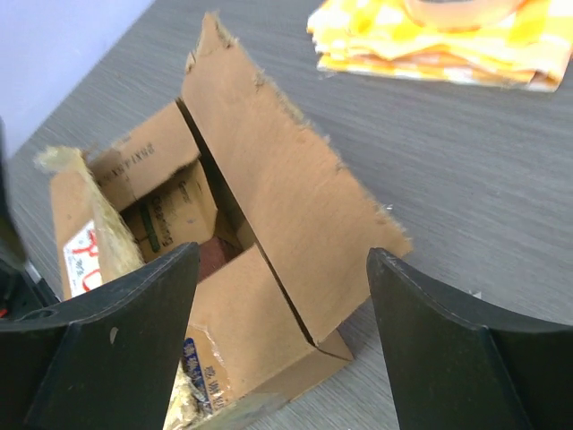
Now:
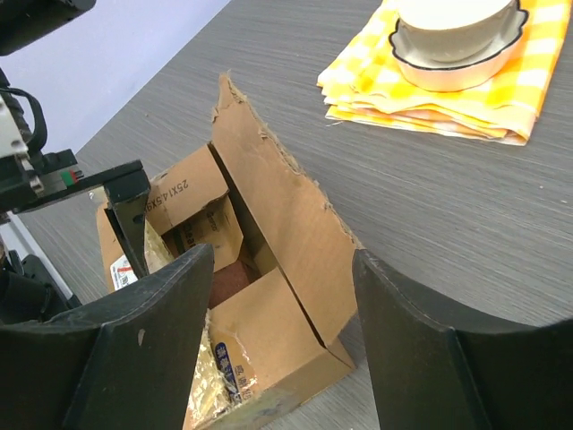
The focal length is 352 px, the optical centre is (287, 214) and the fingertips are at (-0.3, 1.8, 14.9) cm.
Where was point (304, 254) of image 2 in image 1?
[298, 227]
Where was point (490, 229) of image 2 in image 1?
[512, 193]
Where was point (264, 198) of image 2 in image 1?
[248, 160]
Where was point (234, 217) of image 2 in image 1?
[206, 185]
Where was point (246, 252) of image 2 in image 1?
[226, 226]
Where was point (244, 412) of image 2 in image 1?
[217, 423]
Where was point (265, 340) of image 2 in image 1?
[241, 336]
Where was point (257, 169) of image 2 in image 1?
[243, 125]
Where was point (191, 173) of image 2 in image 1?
[157, 135]
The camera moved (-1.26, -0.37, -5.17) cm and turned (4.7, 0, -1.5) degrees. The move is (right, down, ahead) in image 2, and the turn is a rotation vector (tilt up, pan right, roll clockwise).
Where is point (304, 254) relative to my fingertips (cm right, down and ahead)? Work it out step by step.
In image 1: (298, 227)
Lens distortion: small
Without the rotation = (298, 227) rotated by (-4.7, 0, 1.5) degrees = (297, 256)
Shift in x = 297 - 304 = -7 px, too small to triangulate
Depth ≈ 25.0 cm
Right of the camera = (x - centre x) · depth / focal length = (304 - 287) · 25.0 / 352 = 1.2 cm
Down from the camera = (y - centre y) · depth / focal length = (254 - 214) · 25.0 / 352 = 2.8 cm
Offset = (right, down, depth) - fingertips = (1.2, 2.8, 25.0) - (-0.3, 1.8, 14.9) = (1.5, 1.0, 10.1) cm
Between the fingers? no
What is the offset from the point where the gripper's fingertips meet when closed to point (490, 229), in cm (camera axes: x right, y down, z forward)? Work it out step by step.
In image 1: (512, 193)
Lens distortion: small
Without the rotation = (512, 193) rotated by (-4.7, 0, 1.5) degrees = (512, 228)
Shift in x = 512 - 490 = 22 px
Pixels from centre = 512 - 287 = 225 px
Depth = (focal length · move right - pixels from centre · move ahead) / shift = (352 · (-1.26) - 225 · (-5.17)) / 22 = (-443.52 - (-1163.25)) / 22 = 719.73 / 22 = 32.7 cm
Right of the camera ≈ 19.0 cm
Down from the camera ≈ 1.4 cm
Offset = (right, down, depth) - fingertips = (19.0, 1.4, 32.7) - (-0.3, 1.8, 14.9) = (19.3, -0.4, 17.8) cm
Between the fingers? no
